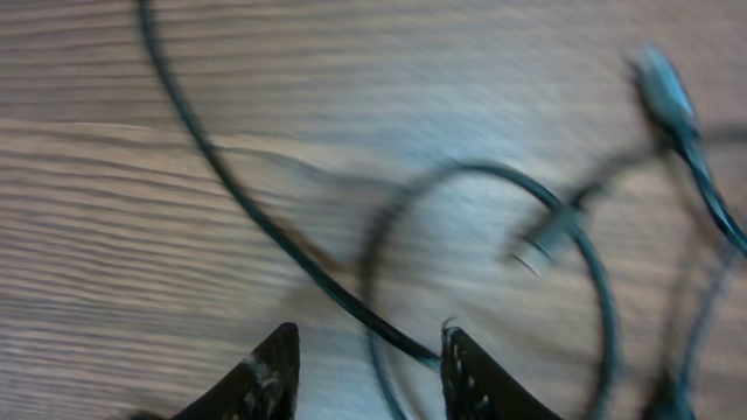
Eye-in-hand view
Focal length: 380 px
| sideways move to the plug @ column 549, row 239 (mm; positive means right) | 69 |
| the plug @ column 549, row 239 depth (from camera) (mm) | 147 |
